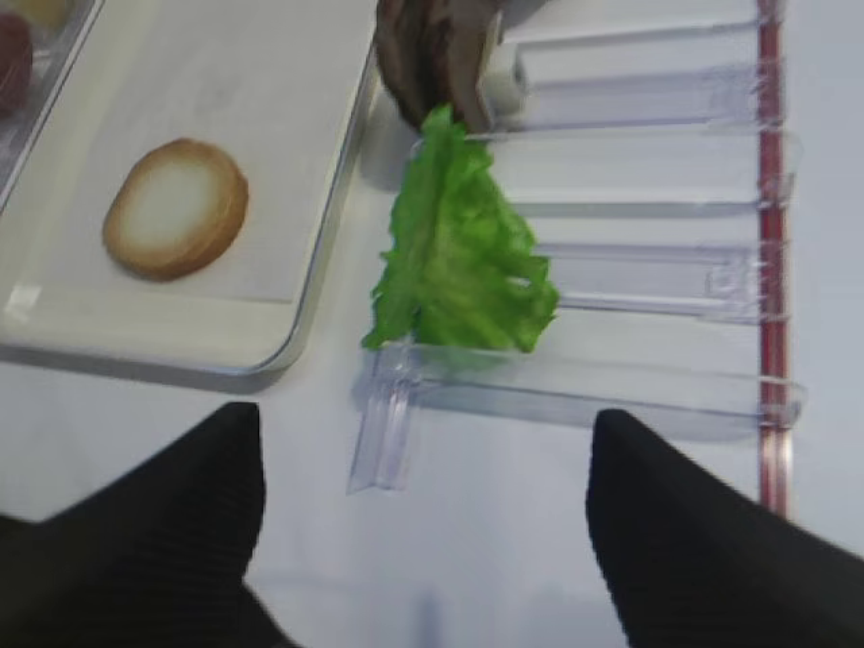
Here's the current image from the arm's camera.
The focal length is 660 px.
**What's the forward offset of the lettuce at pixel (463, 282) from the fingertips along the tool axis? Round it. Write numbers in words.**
seventeen centimetres

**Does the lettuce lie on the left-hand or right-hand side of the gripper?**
right

